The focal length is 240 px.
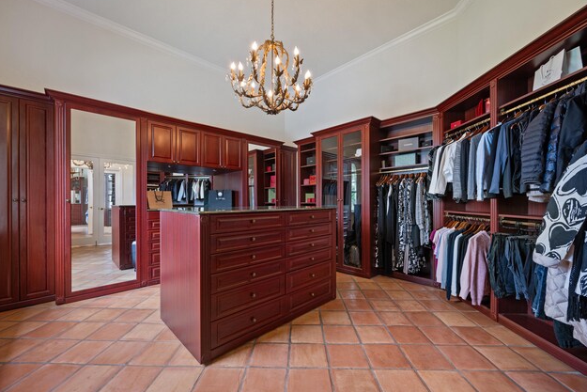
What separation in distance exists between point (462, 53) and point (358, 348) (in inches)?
137

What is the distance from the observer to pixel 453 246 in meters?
2.40

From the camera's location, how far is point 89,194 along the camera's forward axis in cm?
274

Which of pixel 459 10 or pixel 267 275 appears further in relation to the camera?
pixel 459 10

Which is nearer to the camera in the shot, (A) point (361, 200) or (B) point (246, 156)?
(A) point (361, 200)

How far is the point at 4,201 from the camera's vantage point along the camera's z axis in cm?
234

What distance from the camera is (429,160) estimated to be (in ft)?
9.26

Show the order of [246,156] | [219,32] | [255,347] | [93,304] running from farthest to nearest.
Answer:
[246,156], [219,32], [93,304], [255,347]

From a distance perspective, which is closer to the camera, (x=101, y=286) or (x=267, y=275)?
(x=267, y=275)

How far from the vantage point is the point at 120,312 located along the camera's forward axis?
232 centimetres

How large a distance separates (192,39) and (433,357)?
14.9 feet

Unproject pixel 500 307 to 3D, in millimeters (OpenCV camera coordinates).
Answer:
(1837, 993, 2158)

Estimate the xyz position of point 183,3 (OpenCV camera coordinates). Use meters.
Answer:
(-1.29, -2.26, 2.77)

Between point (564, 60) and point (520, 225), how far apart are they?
1245 mm

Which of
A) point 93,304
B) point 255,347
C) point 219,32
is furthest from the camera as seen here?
point 219,32

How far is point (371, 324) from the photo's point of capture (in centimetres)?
212

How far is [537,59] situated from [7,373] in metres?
4.22

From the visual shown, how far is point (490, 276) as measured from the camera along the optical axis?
2048 mm

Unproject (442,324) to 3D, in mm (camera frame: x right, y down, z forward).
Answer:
(1307, 1126, 2120)

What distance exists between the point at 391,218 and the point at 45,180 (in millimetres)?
4065

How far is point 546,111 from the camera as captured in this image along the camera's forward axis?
5.18 feet

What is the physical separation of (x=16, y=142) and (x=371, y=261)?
14.1 ft

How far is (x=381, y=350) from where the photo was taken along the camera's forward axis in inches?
69.1
